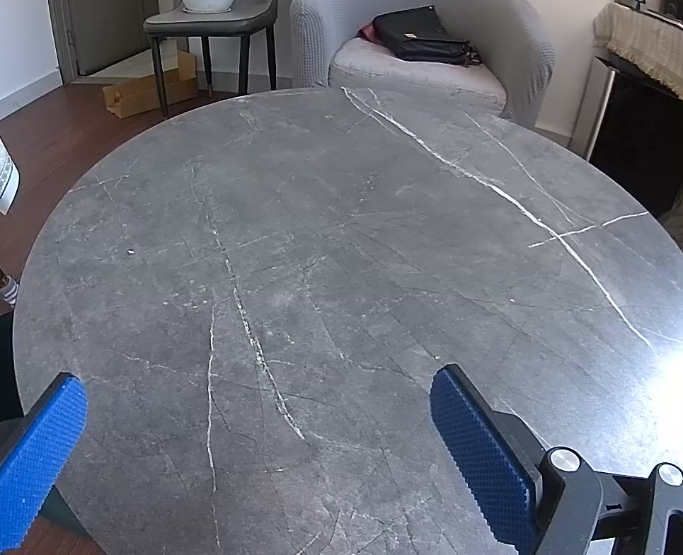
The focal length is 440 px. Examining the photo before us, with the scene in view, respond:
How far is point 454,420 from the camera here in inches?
4.00

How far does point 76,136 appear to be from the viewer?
4.611 feet

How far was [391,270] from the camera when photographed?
0.772ft

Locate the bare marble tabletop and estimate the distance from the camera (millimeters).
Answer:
(362, 264), 237 millimeters

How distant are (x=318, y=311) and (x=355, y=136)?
0.659ft

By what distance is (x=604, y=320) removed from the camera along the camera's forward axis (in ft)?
0.734

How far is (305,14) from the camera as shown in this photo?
0.918 meters

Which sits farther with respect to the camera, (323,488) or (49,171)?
(49,171)

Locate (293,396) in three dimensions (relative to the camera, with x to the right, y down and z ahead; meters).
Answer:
(-0.019, 0.049, 0.173)

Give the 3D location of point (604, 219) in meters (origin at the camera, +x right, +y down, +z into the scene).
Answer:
(0.218, -0.041, 0.306)

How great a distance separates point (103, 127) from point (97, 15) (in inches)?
42.78

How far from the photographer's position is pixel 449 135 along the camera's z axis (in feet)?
1.244

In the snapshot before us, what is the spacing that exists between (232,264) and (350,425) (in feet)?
0.355

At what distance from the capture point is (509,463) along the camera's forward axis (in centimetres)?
7.6

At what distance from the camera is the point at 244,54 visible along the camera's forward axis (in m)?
1.224

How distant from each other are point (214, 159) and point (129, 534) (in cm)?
26.0

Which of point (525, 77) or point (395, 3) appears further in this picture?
point (395, 3)

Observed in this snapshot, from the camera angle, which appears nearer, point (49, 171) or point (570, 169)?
point (570, 169)
